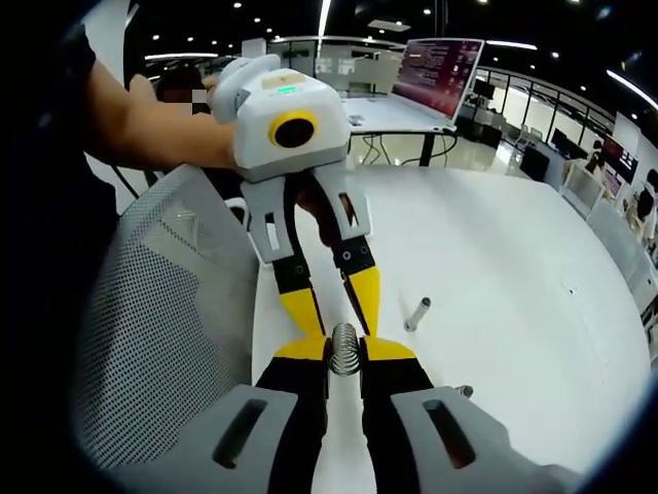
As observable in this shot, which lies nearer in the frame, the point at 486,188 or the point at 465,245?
the point at 465,245

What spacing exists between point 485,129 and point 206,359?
5372 millimetres

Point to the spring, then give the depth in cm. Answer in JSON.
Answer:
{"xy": [344, 350], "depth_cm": 10.5}

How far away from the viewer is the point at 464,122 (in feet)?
11.674

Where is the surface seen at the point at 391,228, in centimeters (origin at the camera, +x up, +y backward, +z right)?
(2.6, -36.5, 9.1)

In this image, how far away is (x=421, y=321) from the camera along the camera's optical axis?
0.242 meters

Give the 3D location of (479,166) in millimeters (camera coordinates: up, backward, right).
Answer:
(1230, -2773, 2241)

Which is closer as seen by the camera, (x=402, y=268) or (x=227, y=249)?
(x=227, y=249)

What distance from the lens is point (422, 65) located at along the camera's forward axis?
426 millimetres

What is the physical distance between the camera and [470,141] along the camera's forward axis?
148.19 inches

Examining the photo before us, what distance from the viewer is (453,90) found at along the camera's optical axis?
34.6 centimetres

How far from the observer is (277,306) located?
256 millimetres

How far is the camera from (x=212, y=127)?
0.185 m

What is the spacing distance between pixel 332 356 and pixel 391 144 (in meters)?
3.048

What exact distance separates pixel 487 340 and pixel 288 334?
0.826 feet

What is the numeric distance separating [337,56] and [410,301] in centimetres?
536.3

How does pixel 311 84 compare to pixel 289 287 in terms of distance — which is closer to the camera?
pixel 311 84

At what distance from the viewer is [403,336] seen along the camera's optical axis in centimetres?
23.0
